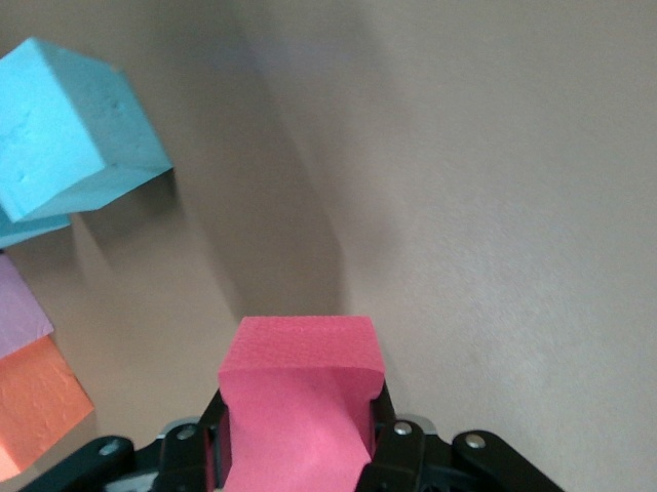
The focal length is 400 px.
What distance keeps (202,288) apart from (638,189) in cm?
24.7

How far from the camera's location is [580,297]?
0.712 feet

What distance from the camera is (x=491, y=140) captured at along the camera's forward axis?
0.676 ft

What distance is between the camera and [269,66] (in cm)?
21.4

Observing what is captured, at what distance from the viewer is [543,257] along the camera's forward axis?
215mm

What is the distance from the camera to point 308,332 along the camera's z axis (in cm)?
15.3

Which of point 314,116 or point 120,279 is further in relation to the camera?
point 120,279

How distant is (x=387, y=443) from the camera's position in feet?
0.355

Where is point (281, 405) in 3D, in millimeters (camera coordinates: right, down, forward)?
(-16, 52, 131)

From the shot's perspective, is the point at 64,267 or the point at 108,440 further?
the point at 64,267

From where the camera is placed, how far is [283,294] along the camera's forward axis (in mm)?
240

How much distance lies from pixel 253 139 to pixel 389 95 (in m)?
0.079

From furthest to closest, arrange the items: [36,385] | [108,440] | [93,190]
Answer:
[36,385], [93,190], [108,440]

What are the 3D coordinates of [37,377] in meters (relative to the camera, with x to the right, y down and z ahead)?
(-0.188, 0.084, 0.252)

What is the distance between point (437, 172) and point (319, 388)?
0.135 metres

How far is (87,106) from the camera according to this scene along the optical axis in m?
0.183

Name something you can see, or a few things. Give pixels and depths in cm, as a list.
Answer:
- pink block (18, 308): 25.4 cm
- orange block (36, 405): 24.4 cm
- light blue block (72, 128): 17.5 cm
- red block (298, 395): 13.0 cm

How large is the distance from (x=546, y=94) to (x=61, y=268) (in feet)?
1.004
